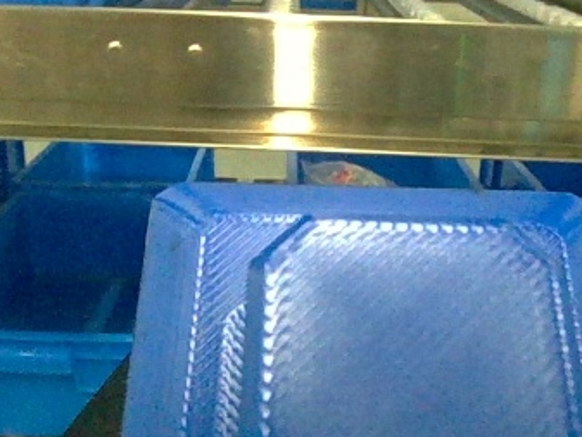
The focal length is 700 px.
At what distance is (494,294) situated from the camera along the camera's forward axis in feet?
0.211

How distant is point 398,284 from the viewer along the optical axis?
0.064 meters

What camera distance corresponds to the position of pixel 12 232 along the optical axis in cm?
111.0

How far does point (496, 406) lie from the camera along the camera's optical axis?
0.062 metres

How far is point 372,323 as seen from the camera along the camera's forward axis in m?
0.064

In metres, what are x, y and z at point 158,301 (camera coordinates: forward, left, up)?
(0.066, 0.012, -0.008)

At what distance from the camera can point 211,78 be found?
19.50 inches

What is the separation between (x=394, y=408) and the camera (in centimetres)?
6.2

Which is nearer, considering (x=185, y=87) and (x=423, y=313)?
(x=423, y=313)

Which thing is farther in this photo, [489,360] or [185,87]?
[185,87]

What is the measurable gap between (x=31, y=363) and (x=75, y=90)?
401 millimetres

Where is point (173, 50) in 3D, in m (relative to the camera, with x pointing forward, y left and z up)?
(0.484, 0.082, 0.118)

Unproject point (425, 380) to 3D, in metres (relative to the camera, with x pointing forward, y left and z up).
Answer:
(0.063, -0.012, -0.014)

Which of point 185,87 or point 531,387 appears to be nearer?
point 531,387

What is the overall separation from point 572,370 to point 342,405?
0.021m

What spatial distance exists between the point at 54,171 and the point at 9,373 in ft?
2.074

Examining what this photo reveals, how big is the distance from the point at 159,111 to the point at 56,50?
0.271 feet

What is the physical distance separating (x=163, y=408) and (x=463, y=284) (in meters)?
0.029

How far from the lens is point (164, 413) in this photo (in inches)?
2.49

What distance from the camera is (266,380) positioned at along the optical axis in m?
0.063
